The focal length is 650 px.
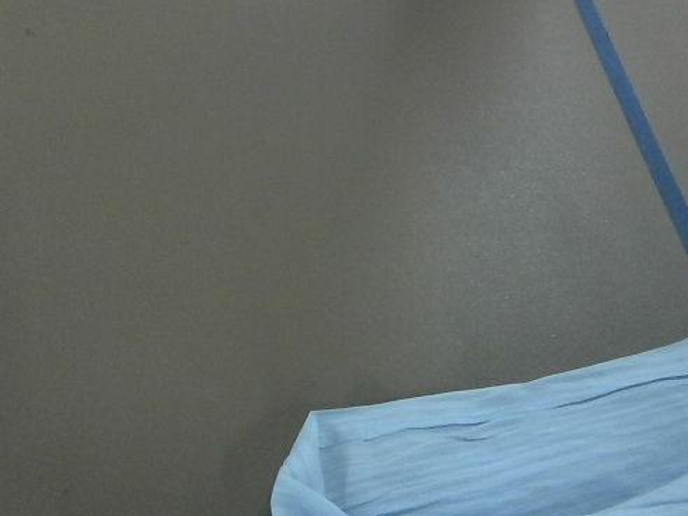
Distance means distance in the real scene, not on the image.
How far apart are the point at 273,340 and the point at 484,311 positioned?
0.09 metres

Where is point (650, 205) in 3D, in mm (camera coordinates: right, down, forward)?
(137, -23, 291)

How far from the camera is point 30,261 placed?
26.8 cm

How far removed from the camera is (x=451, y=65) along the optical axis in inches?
12.71

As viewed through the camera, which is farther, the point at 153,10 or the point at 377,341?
the point at 153,10

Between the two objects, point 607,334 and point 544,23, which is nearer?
point 607,334

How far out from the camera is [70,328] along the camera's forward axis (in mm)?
255

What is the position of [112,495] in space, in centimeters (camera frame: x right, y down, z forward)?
(-8.2, 8.4, 22.8)

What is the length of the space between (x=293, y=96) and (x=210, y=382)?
0.14 m

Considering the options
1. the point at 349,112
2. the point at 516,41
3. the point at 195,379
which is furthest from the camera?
the point at 516,41

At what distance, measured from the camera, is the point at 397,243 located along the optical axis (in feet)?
0.91

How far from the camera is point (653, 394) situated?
9.58 inches

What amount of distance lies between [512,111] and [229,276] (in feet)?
0.51

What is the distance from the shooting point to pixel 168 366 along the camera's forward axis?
25.0cm

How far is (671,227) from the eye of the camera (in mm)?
286

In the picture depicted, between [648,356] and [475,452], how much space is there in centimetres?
8.0

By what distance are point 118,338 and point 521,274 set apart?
0.17 metres

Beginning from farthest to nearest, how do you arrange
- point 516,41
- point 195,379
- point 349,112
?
point 516,41 > point 349,112 > point 195,379

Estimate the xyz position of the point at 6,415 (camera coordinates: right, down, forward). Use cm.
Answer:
(-12.5, 5.8, 23.9)

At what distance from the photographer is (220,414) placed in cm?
24.2

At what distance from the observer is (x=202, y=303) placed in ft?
0.86

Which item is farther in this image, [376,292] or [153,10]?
[153,10]

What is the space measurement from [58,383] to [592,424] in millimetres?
201
